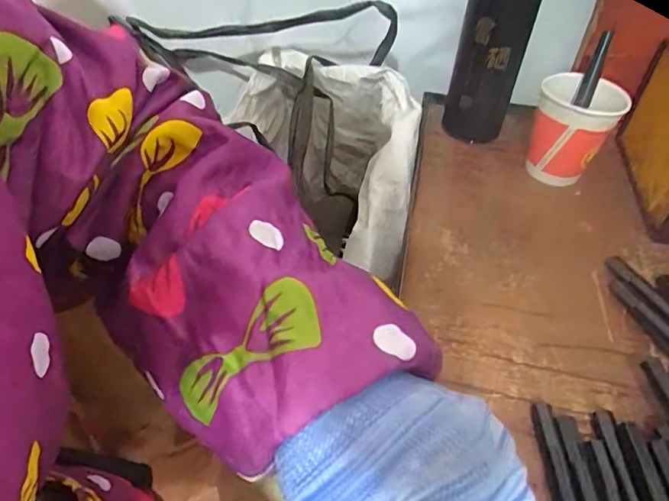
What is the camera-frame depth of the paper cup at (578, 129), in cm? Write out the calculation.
Edge pixels: (581, 73), (553, 185)
Physical size parallel to the image plane ~ 11.3 cm
Size in the image = sqrt((581 - 553)**2 + (185 - 73)**2) = 115 px
Focal length ~ 490 px
Distance = focal length * physical size / size in the image = 490 * 11.3 / 115 = 48.1 cm
